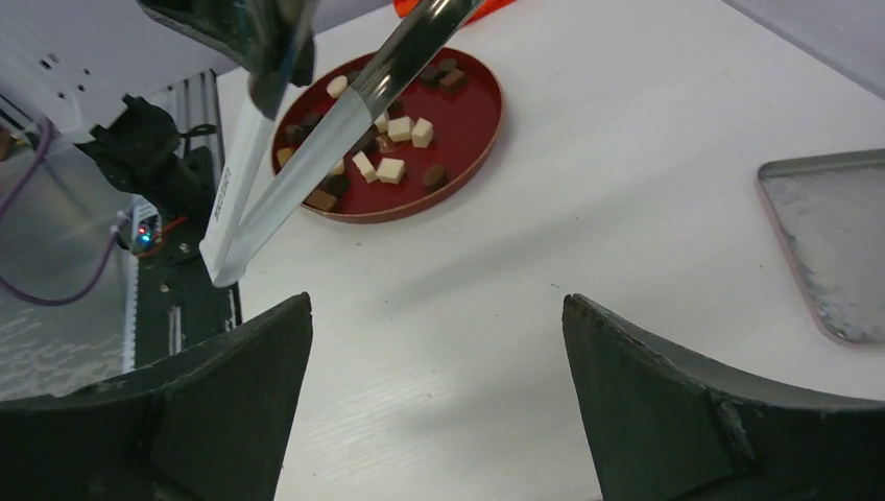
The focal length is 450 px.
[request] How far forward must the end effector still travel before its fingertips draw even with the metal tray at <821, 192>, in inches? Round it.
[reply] Looks like 9 inches.
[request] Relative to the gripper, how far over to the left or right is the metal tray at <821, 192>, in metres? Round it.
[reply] Best guess: 0.36 metres to the right.
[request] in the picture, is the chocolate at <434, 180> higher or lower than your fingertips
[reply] The chocolate at <434, 180> is higher in the picture.
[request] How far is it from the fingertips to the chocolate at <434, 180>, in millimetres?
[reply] Around 366 millimetres to the chocolate at <434, 180>.
